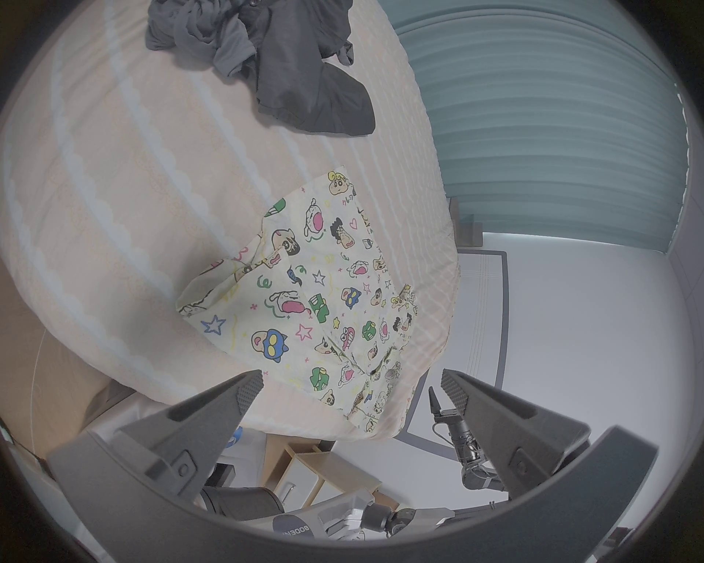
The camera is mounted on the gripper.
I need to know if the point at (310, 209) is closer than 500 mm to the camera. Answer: yes
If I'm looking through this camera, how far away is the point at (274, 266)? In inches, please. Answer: around 7.9 in
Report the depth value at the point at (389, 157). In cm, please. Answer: around 46.5 cm
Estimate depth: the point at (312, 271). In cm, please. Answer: around 28.4 cm
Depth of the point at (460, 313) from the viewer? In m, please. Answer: around 1.153 m
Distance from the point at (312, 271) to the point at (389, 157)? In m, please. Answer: around 0.412 m
